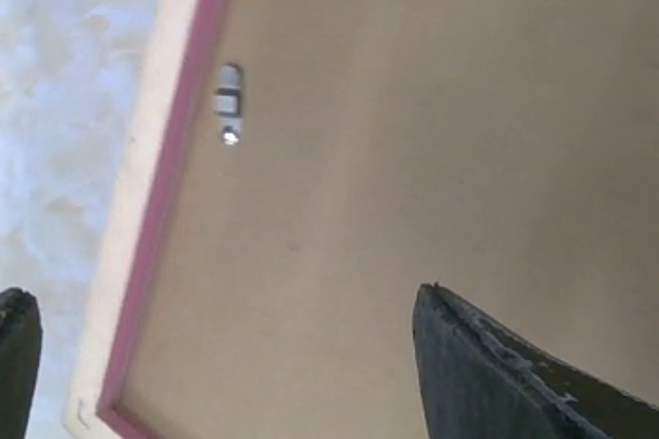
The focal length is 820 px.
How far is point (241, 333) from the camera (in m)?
0.246
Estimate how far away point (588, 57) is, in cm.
18.3
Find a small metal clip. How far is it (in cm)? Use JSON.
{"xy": [228, 92], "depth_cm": 24.0}
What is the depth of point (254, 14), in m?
0.233
